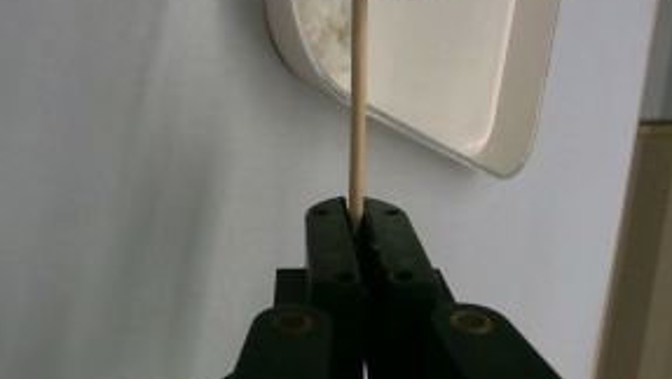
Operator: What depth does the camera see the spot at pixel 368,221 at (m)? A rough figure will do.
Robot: 0.09 m
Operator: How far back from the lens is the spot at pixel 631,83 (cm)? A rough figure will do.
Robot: 39 cm
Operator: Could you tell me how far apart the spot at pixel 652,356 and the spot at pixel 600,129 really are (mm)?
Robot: 1000 mm
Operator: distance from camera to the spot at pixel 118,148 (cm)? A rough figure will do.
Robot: 11 cm
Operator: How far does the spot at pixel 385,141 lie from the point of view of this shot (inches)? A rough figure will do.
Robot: 7 in
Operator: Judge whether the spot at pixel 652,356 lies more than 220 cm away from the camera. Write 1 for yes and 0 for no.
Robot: 0
